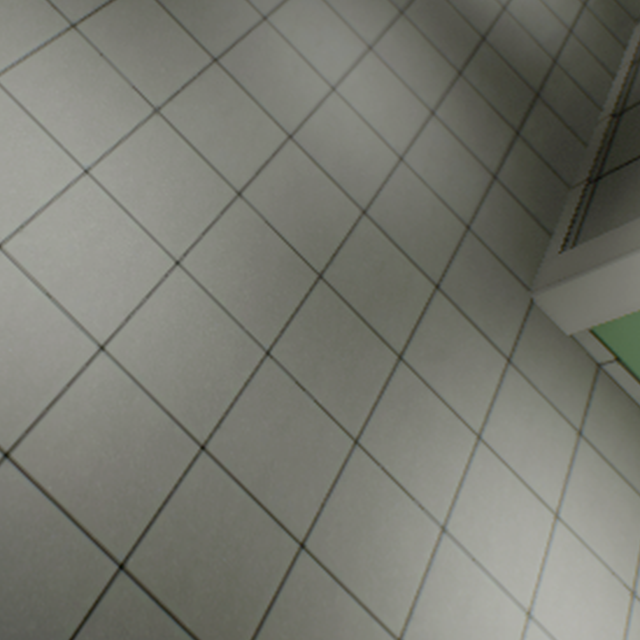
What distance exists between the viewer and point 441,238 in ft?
12.8

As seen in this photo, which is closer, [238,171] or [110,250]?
[110,250]

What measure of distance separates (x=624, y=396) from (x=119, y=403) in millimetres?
2906

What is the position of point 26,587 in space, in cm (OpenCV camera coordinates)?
(-86, 78, 211)

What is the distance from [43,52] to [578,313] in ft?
9.55

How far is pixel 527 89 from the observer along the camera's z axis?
16.5 feet

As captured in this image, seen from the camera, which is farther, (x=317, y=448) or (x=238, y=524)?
(x=317, y=448)

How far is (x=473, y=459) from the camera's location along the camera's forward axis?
349 centimetres

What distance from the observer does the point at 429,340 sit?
3589 millimetres

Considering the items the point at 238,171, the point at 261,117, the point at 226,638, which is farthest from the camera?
the point at 261,117

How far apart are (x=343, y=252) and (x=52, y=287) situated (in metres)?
1.42

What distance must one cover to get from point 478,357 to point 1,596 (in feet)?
7.96

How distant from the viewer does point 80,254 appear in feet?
8.45

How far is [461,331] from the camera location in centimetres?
376

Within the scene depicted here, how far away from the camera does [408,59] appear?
4.33 metres

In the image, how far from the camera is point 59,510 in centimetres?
224

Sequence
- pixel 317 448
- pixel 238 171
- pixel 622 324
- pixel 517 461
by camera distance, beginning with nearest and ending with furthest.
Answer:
pixel 317 448 → pixel 238 171 → pixel 517 461 → pixel 622 324

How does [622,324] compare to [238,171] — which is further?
[622,324]

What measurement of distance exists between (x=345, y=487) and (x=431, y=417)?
61 centimetres

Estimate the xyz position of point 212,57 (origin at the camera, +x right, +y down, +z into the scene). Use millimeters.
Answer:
(-503, -1231, 3358)

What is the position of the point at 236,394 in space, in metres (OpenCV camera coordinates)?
(-0.33, 0.27, 2.81)

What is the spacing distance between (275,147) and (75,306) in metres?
1.34

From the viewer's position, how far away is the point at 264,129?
134 inches
